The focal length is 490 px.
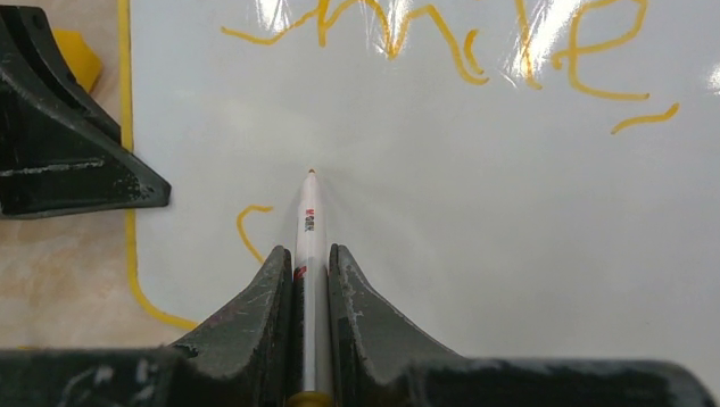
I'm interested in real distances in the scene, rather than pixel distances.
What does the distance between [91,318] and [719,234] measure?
32.6 cm

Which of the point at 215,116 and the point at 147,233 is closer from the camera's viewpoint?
the point at 215,116

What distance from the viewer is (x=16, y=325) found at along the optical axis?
0.29m

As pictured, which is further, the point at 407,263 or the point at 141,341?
the point at 141,341

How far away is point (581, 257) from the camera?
211mm

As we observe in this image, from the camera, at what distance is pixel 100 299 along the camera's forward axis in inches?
11.91

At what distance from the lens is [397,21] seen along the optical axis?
193 mm

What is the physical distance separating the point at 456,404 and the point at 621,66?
0.19 meters

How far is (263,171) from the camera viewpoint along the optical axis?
0.23 m

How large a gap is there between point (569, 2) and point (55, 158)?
0.23 meters

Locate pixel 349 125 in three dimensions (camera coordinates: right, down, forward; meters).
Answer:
(-0.005, -0.034, 0.212)

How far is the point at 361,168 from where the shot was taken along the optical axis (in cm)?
21.7

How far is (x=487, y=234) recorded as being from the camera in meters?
0.22

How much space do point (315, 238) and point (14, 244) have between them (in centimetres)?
27.8

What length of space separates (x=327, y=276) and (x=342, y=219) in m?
0.09

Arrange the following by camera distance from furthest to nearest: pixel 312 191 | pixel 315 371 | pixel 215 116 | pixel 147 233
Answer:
pixel 147 233 → pixel 215 116 → pixel 312 191 → pixel 315 371

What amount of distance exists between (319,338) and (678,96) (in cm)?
16.2

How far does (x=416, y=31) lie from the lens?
19.3cm

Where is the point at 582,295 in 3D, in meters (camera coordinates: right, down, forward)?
(0.095, 0.039, 0.217)

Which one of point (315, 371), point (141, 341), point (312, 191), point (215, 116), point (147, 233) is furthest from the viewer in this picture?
point (141, 341)

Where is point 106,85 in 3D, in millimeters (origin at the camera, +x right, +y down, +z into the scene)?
(-218, -101, 405)

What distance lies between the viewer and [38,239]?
32.5 cm

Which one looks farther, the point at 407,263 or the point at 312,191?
the point at 407,263
